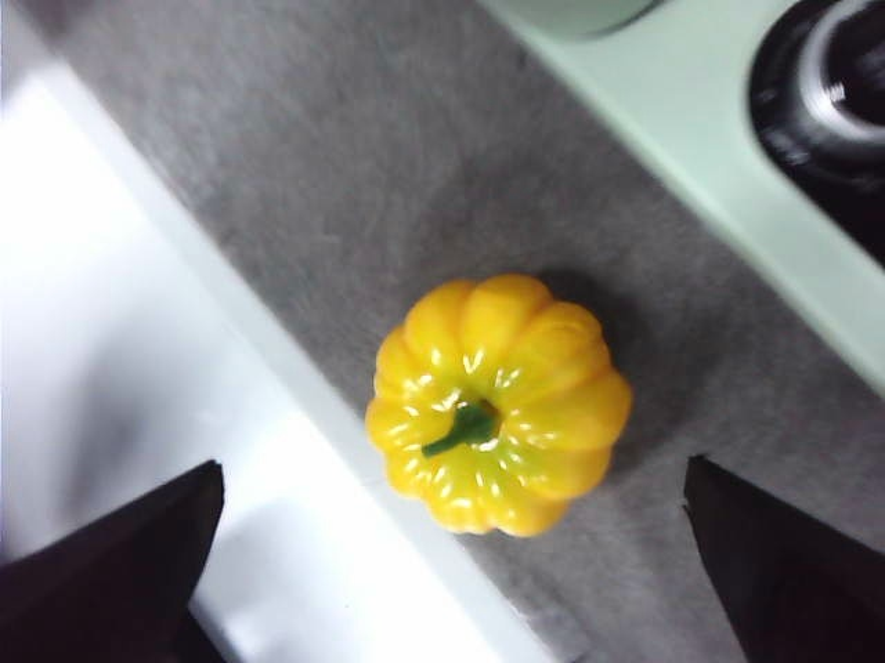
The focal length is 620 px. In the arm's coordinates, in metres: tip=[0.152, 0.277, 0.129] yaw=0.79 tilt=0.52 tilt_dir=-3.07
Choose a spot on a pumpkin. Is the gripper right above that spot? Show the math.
Pumpkin: pixel (497, 399)
Where the gripper would land: (535, 427)
Gap right in the picture ~ -0.013 m
Gap up in the picture ~ 0.007 m
Picture right, in the arm's axes = (cos(yaw), sin(yaw)) = (cos(0.79), sin(0.79)) = (0.704, 0.710)
Picture up, in the arm's axes = (-sin(yaw), cos(yaw)) = (-0.710, 0.704)
Move = gap right * picture right + gap up * picture up = -0.013 * (0.704, 0.710) + 0.007 * (-0.710, 0.704) = (-0.014, -0.004) m
Target = tip + move = (0.152, 0.277) + (-0.014, -0.004) = (0.138, 0.273) m
Length of the move = sqrt((-0.014)**2 + (-0.004)**2) = 0.015 m
Lined up (within 0.02 m)? 0.015 < 0.02, so yes
